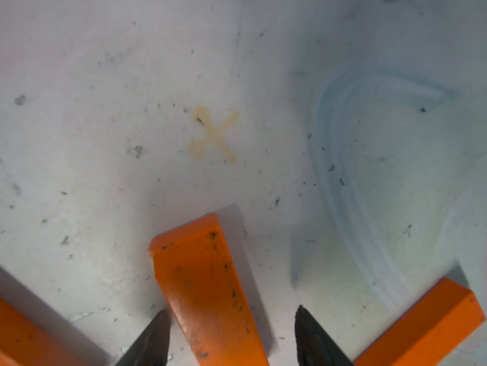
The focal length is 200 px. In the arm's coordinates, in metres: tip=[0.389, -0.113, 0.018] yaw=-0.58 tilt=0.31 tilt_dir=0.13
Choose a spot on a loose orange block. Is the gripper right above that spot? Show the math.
Loose orange block: at (205, 279)
Where the gripper would land: (232, 310)
Offset right in the image ~ -0.012 m
Offset up in the image ~ 0.024 m
Image right, in the arm's axes = (cos(yaw), sin(yaw)) = (cos(-0.58), sin(-0.58)) = (0.836, -0.548)
Image up, in the arm's axes = (-sin(yaw), cos(yaw)) = (0.548, 0.836)
Move = offset right * image right + offset up * image up = -0.012 * (0.836, -0.548) + 0.024 * (0.548, 0.836) = (0.003, 0.027) m
Target = tip + move = (0.389, -0.113) + (0.003, 0.027) = (0.392, -0.086) m
Distance to move = sqrt(0.003**2 + 0.027**2) = 0.027 m
Lined up (within 0.02 m)? 0.027 >= 0.02, so no
